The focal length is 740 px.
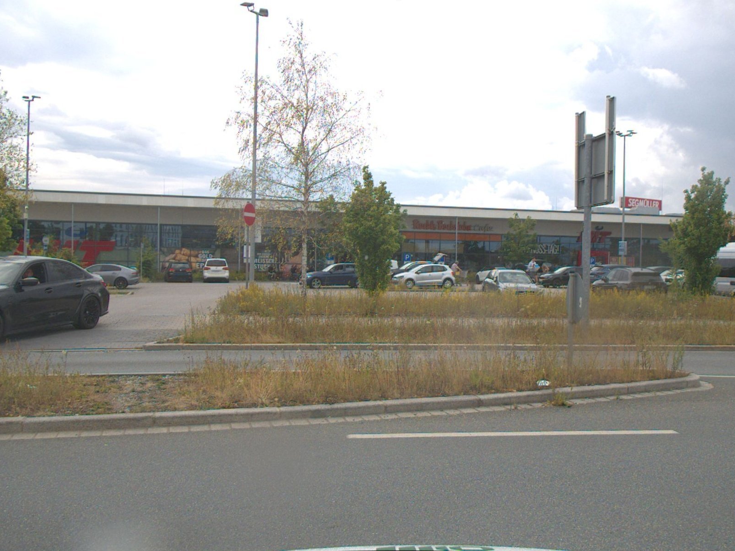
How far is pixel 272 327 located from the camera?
14.2 metres

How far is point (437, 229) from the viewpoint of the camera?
232ft

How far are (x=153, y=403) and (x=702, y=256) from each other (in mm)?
26174

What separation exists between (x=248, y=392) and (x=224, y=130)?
593 inches

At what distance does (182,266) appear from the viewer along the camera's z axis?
53922mm

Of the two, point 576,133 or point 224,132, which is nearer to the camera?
point 576,133

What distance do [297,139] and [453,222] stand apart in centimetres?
5093

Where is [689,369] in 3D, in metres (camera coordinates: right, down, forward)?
(4.79, 1.34, 10.89)

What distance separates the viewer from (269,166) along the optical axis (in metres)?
22.7

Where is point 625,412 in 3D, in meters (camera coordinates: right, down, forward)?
(2.63, 1.33, 7.46)

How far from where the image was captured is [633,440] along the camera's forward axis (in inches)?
248

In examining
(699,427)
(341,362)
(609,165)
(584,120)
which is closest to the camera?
(699,427)

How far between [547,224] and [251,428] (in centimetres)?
6974

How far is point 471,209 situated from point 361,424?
61.0m

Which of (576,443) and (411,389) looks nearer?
(576,443)

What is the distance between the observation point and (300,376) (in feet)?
25.3

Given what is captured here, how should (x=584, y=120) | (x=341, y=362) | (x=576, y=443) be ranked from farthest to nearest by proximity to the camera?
1. (x=584, y=120)
2. (x=341, y=362)
3. (x=576, y=443)

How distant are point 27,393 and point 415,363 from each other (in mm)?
3885

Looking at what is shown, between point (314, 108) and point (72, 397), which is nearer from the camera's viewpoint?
point (72, 397)

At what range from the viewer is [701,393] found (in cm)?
859

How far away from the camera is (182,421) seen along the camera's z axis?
6585 mm

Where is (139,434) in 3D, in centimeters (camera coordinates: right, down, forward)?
(-193, 128, 637)

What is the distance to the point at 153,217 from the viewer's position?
211ft
